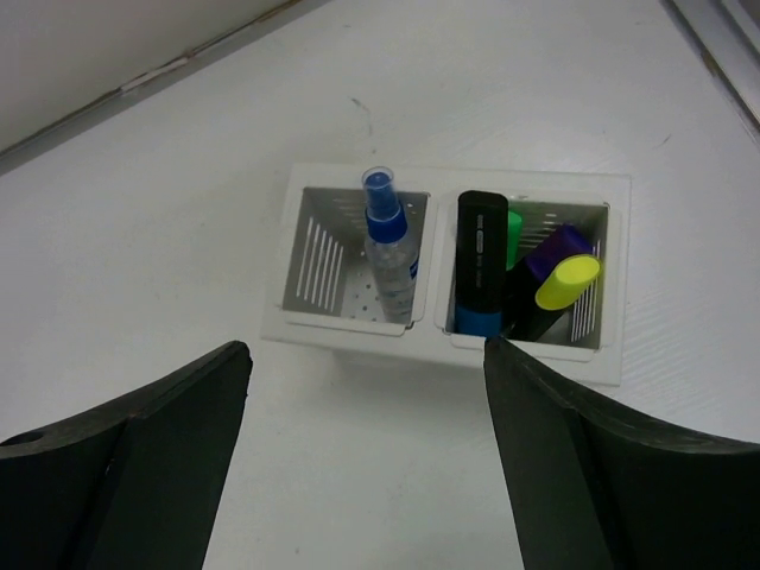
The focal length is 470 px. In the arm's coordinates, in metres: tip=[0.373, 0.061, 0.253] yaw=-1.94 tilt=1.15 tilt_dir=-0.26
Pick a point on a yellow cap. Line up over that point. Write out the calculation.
Yellow cap: at (571, 278)
Where the gripper would land: (449, 385)
Offset right in the image ≈ 0.078 m
Offset up in the image ≈ 0.043 m
Image right, in the arm's axes = (cos(yaw), sin(yaw)) = (cos(-1.94), sin(-1.94)) = (-0.361, -0.933)
Image up, in the arm's axes = (-sin(yaw), cos(yaw)) = (0.933, -0.361)
Move = offset right * image right + offset up * image up = 0.078 * (-0.361, -0.933) + 0.043 * (0.933, -0.361) = (0.012, -0.088) m
New position = tip + move = (0.373, 0.061) + (0.012, -0.088) = (0.385, -0.027) m
Distance to move = sqrt(0.012^2 + (-0.088)^2) = 0.089 m
Already lined up (within 0.02 m)? 0.089 >= 0.02, so no
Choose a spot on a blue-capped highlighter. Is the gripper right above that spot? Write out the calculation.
Blue-capped highlighter: at (483, 210)
Where the gripper would land: (449, 385)
Offset right in the image ≈ 0.038 m
Offset up in the image ≈ 0.071 m
Image right, in the arm's axes = (cos(yaw), sin(yaw)) = (cos(-1.94), sin(-1.94)) = (-0.361, -0.933)
Image up, in the arm's axes = (-sin(yaw), cos(yaw)) = (0.933, -0.361)
Move = offset right * image right + offset up * image up = 0.038 * (-0.361, -0.933) + 0.071 * (0.933, -0.361) = (0.053, -0.061) m
New position = tip + move = (0.373, 0.061) + (0.053, -0.061) = (0.426, 0.000) m
Distance to move = sqrt(0.053^2 + (-0.061)^2) = 0.081 m
Lined up (within 0.02 m)? 0.081 >= 0.02, so no
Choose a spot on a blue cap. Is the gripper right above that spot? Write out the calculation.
Blue cap: at (386, 219)
Where the gripper would land: (449, 385)
Offset right in the image ≈ -0.015 m
Offset up in the image ≈ 0.082 m
Image right, in the arm's axes = (cos(yaw), sin(yaw)) = (cos(-1.94), sin(-1.94)) = (-0.361, -0.933)
Image up, in the arm's axes = (-sin(yaw), cos(yaw)) = (0.933, -0.361)
Move = offset right * image right + offset up * image up = -0.015 * (-0.361, -0.933) + 0.082 * (0.933, -0.361) = (0.082, -0.016) m
New position = tip + move = (0.373, 0.061) + (0.082, -0.016) = (0.455, 0.045) m
Distance to move = sqrt(0.082^2 + (-0.016)^2) = 0.084 m
Lined up (within 0.02 m)? 0.084 >= 0.02, so no
